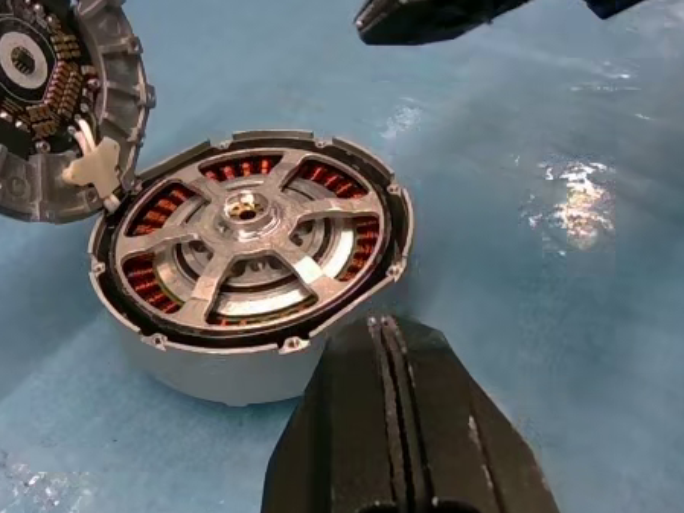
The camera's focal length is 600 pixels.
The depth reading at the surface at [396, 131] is 25.2 centimetres.
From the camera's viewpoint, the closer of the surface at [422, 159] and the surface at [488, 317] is the surface at [488, 317].
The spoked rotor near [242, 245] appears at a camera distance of 16.3 centimetres.
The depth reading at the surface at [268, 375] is 15.1 centimetres.
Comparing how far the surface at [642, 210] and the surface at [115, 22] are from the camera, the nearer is the surface at [115, 22].
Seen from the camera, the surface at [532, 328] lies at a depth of 18.8 centimetres.
